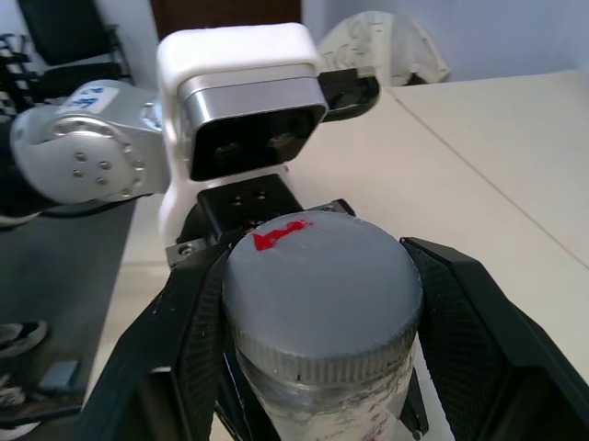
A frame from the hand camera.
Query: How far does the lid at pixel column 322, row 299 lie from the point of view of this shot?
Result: Around 8.1 cm.
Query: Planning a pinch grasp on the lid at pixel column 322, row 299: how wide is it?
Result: Around 4.6 cm.
